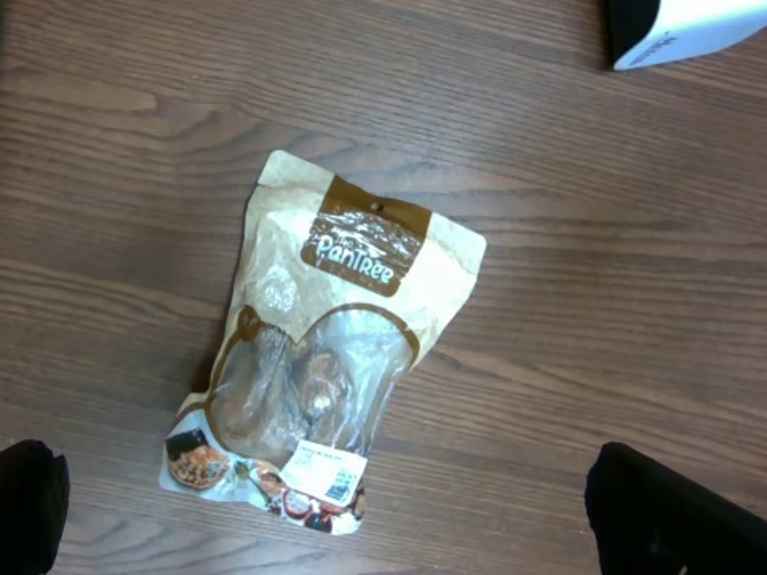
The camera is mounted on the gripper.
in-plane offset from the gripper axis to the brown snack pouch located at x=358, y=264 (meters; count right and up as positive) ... [0.032, -0.060]
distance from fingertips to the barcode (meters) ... 0.256
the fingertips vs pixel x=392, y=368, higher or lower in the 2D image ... lower
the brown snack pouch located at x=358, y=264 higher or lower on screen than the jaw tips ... higher
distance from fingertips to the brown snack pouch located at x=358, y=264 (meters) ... 0.245
